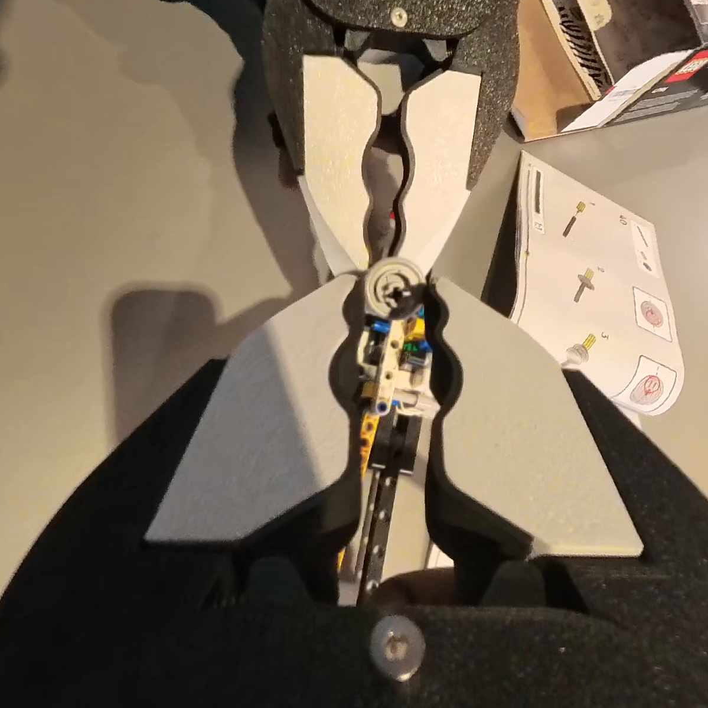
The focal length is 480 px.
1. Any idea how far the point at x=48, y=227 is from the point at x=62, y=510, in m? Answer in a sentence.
The vector from the point at x=48, y=227 to the point at x=62, y=510 has a length of 0.217 m.
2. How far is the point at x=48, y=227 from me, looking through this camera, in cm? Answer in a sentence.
The point at x=48, y=227 is at a depth of 24.2 cm.
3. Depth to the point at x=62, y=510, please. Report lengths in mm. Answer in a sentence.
The estimated depth of the point at x=62, y=510 from the camera is 73 mm.
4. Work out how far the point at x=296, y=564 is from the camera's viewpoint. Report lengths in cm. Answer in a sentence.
The camera sees the point at x=296, y=564 at a depth of 7.4 cm.
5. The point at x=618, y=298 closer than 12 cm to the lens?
no
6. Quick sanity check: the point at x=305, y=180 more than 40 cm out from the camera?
no
